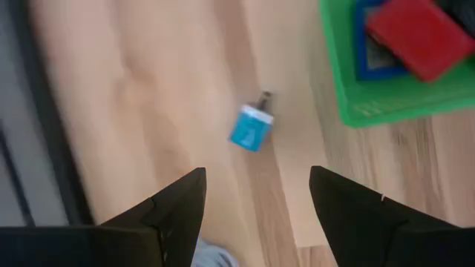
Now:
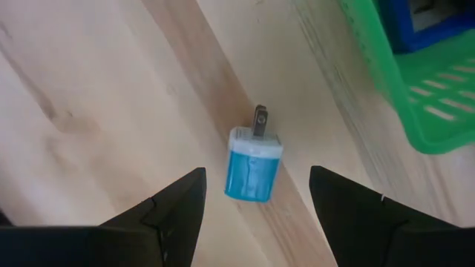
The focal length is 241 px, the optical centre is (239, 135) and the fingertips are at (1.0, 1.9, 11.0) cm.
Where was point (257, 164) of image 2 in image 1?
[254, 124]
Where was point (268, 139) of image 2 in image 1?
[266, 112]
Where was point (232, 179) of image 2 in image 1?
[236, 130]
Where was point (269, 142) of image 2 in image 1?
[266, 113]
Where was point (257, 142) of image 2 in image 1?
[259, 110]
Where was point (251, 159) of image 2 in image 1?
[252, 120]
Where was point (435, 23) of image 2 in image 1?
[382, 67]
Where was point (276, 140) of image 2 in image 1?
[271, 115]
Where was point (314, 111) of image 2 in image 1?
[301, 104]
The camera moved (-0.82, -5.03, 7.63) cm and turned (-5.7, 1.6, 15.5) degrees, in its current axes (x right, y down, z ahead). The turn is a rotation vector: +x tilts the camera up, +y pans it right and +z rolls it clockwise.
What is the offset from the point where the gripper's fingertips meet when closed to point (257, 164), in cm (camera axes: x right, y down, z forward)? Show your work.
Match in image 1: (254, 124)
Lens distortion: small
With the camera's turn undone = (254, 124) rotated by (5.7, -1.6, -15.5) degrees = (241, 97)
Disparity in y = 97 - 164 = -67 px
Pixels from centre = 97 - 135 = -38 px
Depth = (focal length * move down - pixels from centre * move ahead) / disparity = (241 * (-5.03) - (-38) * 7.63) / (-67) = (-1212.23 - (-289.94)) / (-67) = -922.29 / (-67) = 13.8 cm
Right of the camera = (x - centre x) * depth / focal length = (257 - 239) * 13.8 / 241 = 1.0 cm
Down from the camera = (y - centre y) * depth / focal length = (164 - 135) * 13.8 / 241 = 1.7 cm
Offset = (right, down, depth) - fingertips = (1.0, 1.7, 13.8) - (1.0, 1.9, 11.0) = (0.0, -0.2, 2.8) cm
Would closing now pinch that exact spot? no
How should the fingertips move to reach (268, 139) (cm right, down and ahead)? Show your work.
Match in image 1: (266, 112)
Lens distortion: small
With the camera's turn undone = (266, 112) rotated by (5.7, -1.6, -15.5) degrees = (249, 82)
Disparity in y = 82 - 139 = -57 px
Pixels from centre = 82 - 135 = -53 px
Depth = (focal length * move down - pixels from centre * move ahead) / disparity = (241 * (-5.03) - (-53) * 7.63) / (-57) = (-1212.23 - (-404.39)) / (-57) = -807.84 / (-57) = 14.2 cm
Right of the camera = (x - centre x) * depth / focal length = (268 - 239) * 14.2 / 241 = 1.7 cm
Down from the camera = (y - centre y) * depth / focal length = (139 - 135) * 14.2 / 241 = 0.2 cm
Offset = (right, down, depth) - fingertips = (1.7, 0.2, 14.2) - (1.0, 1.9, 11.0) = (0.7, -1.7, 3.2) cm
Would closing now pinch that exact spot? no
